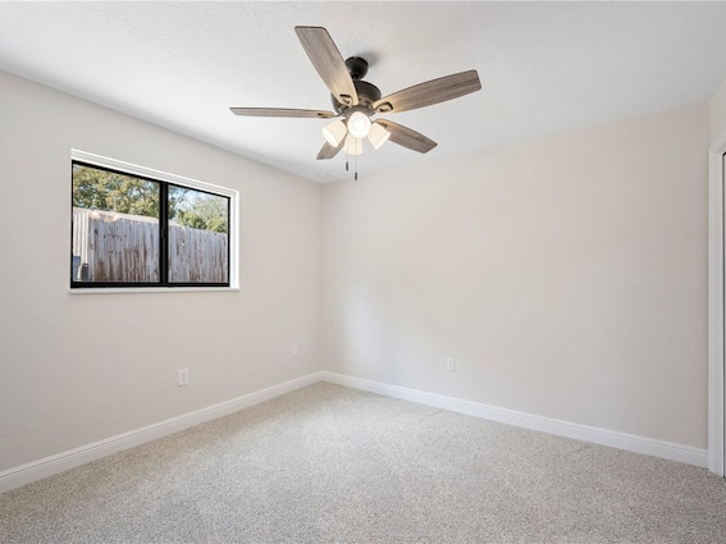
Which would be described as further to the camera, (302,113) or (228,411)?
(228,411)

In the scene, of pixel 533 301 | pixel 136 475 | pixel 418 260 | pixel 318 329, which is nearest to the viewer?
pixel 136 475

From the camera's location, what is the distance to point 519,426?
2.87m

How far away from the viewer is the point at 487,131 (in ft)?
9.02

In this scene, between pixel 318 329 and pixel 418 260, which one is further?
pixel 318 329

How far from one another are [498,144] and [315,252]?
7.46ft

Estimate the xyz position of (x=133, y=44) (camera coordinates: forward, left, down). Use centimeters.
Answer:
(177, 115, -114)

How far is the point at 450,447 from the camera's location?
2.53m

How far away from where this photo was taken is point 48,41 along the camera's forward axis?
1777mm

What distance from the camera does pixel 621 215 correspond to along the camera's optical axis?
2512 millimetres

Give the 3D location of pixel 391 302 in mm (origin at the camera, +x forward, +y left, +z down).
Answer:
(3694, -300, 323)

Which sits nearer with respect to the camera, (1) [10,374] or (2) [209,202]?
(1) [10,374]

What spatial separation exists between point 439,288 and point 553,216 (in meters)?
1.15

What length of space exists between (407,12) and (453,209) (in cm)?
195

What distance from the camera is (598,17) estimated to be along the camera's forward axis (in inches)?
60.8

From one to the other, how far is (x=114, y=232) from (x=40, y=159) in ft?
1.98

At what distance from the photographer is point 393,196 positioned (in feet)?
12.1

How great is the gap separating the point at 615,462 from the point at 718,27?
248 cm

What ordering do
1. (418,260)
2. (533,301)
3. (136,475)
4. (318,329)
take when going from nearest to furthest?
(136,475) < (533,301) < (418,260) < (318,329)

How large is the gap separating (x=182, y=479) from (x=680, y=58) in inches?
143

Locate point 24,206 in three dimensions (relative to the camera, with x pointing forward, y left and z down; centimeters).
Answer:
(210, 199, -38)

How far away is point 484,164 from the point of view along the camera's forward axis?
10.2 ft

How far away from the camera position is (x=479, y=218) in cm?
315
